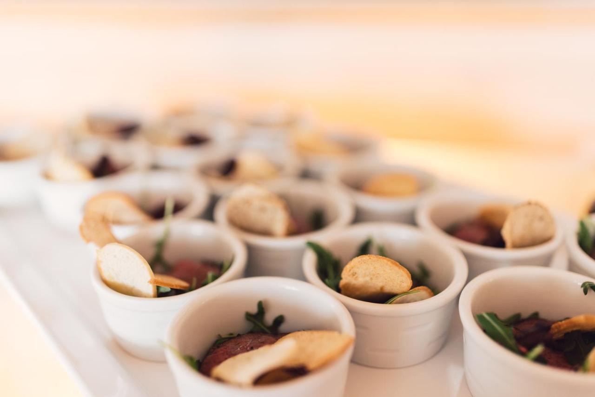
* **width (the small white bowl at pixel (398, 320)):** 64 millimetres
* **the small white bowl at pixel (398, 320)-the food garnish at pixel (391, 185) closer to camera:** the small white bowl
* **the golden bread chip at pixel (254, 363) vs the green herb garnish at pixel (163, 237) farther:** the green herb garnish
